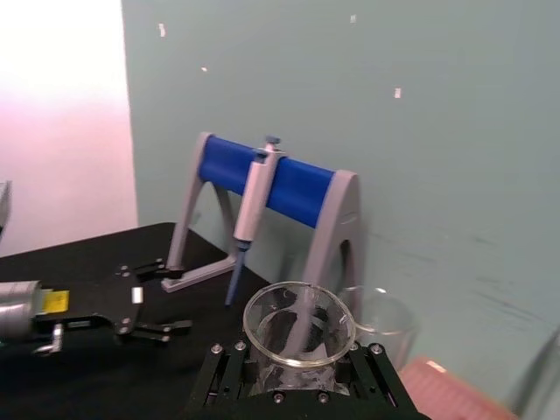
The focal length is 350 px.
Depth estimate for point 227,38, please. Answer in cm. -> About 61.9 centimeters.
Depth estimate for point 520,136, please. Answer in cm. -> About 32.7 centimeters.
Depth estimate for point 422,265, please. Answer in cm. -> About 42.7 centimeters.
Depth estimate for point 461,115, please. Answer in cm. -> About 36.1 centimeters.
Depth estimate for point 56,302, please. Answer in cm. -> About 34.5 centimeters.
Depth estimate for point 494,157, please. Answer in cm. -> About 34.6 centimeters.
